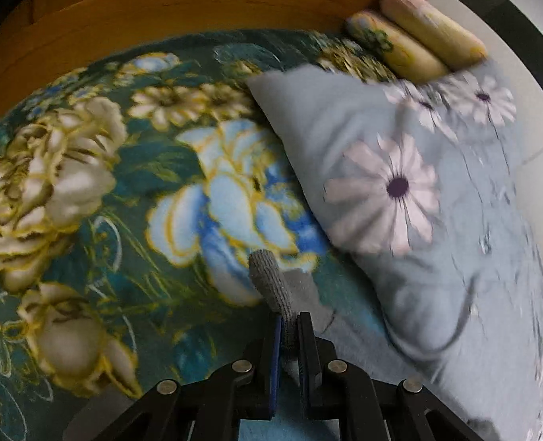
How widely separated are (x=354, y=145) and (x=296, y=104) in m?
0.076

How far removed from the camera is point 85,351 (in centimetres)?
13.0

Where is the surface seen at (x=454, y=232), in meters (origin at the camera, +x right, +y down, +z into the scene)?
(0.221, 0.007, 0.236)

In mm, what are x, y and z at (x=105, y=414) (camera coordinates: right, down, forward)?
(-137, 144, 111)

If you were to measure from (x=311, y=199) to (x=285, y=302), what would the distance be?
139mm

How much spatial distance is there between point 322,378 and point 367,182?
0.618 feet

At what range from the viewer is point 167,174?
0.217 meters

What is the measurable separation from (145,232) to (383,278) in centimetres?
21.9

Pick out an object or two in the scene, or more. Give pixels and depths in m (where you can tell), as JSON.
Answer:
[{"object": "green floral blanket", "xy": [95, 196], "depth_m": 0.182}, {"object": "wooden headboard", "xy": [161, 10]}]

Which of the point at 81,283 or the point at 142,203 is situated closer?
the point at 81,283

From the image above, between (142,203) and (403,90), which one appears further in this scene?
(403,90)

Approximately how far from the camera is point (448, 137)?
0.318 meters

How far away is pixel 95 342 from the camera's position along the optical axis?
138mm

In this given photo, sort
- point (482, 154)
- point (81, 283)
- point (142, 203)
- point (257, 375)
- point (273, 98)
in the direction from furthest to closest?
point (482, 154)
point (273, 98)
point (142, 203)
point (81, 283)
point (257, 375)

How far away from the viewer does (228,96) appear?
0.283 meters

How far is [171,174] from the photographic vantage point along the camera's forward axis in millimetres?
218

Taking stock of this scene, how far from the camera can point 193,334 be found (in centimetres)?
17.0

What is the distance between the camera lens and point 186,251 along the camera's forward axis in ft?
0.646
